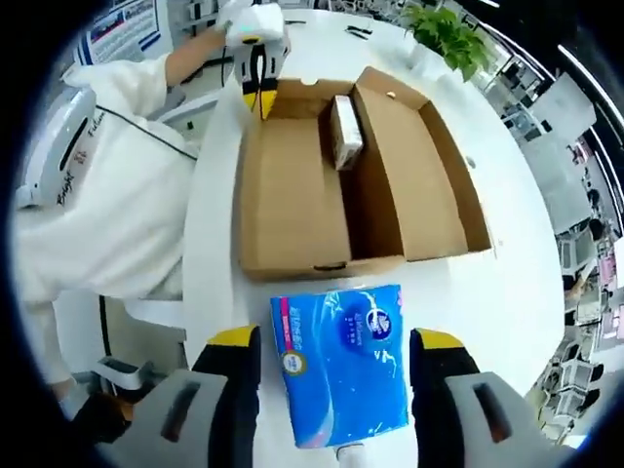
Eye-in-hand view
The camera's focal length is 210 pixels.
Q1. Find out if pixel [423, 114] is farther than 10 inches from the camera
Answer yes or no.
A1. Yes.

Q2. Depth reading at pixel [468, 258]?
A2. Pixel [468, 258] sits about 12.6 inches away.

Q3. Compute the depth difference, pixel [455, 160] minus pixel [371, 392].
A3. About 6.3 inches further away.

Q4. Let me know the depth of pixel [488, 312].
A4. That's 11.7 inches.

